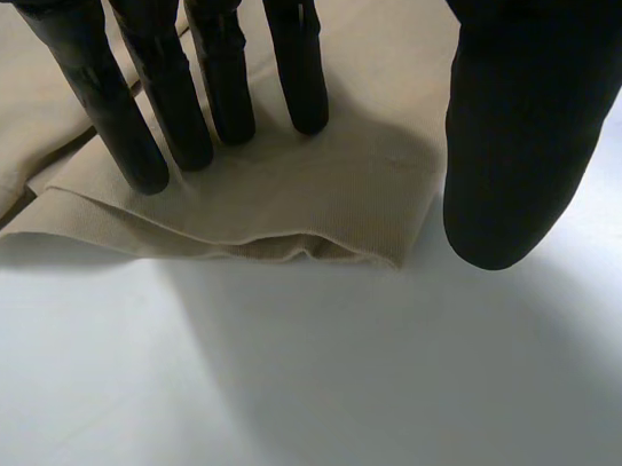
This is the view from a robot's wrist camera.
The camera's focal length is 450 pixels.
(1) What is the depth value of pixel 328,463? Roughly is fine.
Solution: around 17 centimeters
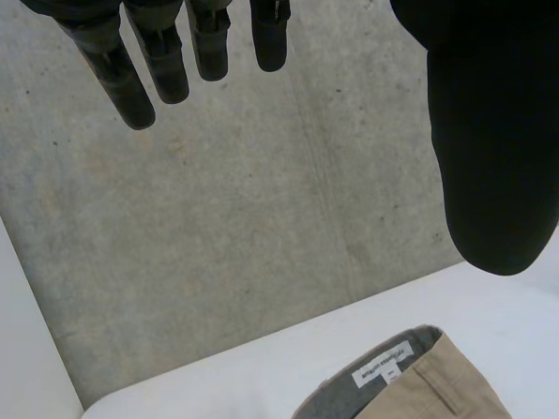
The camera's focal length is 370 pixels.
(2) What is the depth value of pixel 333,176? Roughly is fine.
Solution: around 74 centimeters
